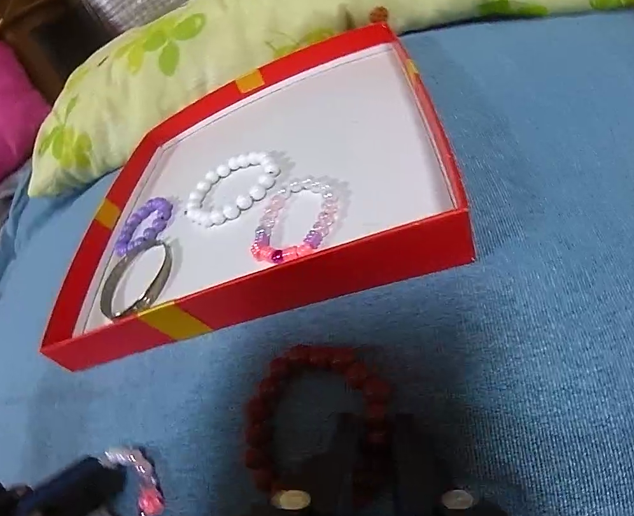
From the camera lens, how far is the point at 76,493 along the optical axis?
125mm

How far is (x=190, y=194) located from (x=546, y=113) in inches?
9.18

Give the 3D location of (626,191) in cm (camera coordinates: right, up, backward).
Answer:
(13.9, 3.8, -13.7)

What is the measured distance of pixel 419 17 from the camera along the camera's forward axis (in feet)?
1.03

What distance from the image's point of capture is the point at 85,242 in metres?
0.28

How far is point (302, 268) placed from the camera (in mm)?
151

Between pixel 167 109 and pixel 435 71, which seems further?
pixel 167 109

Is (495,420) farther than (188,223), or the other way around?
(188,223)

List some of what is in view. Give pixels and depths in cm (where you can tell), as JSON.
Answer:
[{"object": "dark red bead bracelet", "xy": [317, 420]}, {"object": "red box", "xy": [260, 312], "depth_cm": 17.4}]

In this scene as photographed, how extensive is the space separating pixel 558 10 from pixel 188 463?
18.44 inches

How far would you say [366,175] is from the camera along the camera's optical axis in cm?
20.6

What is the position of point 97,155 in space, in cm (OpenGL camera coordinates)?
(-28.1, 13.9, -43.4)

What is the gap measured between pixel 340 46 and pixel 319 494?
0.35 meters

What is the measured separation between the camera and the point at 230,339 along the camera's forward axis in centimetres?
17.7

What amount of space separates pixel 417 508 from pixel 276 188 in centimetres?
19.5

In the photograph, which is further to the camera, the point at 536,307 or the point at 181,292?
the point at 181,292

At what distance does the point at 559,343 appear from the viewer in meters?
0.11

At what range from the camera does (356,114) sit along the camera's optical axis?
0.830ft
